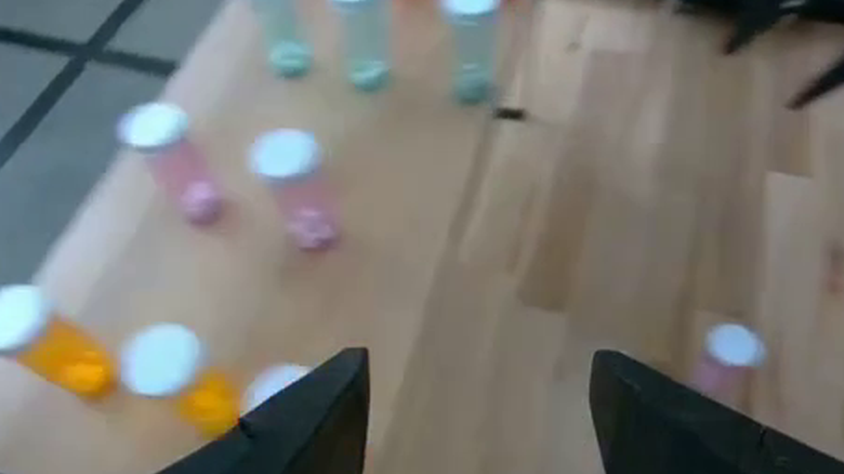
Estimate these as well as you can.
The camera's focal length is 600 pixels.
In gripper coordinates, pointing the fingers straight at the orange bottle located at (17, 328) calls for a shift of 6.4 in to the left and 1.4 in down.
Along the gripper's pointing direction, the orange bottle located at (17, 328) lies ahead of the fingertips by 3.9 in.
